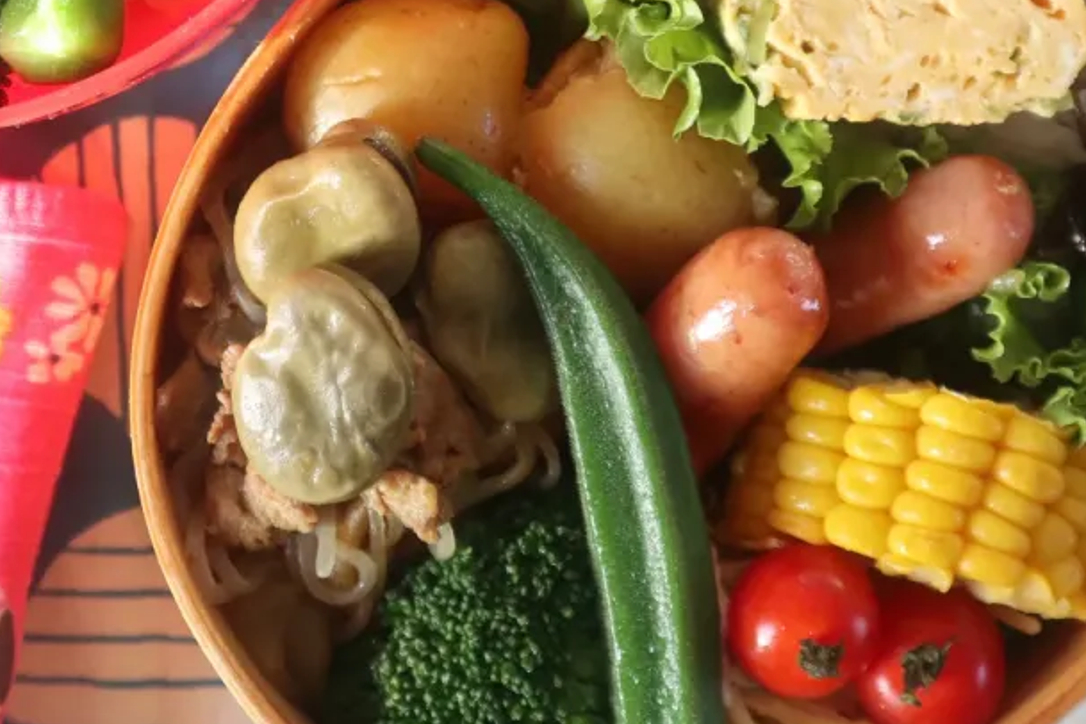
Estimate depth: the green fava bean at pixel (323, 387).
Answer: 0.256 metres
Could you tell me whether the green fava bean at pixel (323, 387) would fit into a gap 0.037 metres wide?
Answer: yes
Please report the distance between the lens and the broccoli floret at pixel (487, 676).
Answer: 0.266 metres
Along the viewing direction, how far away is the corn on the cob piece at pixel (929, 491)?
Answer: 0.266 metres
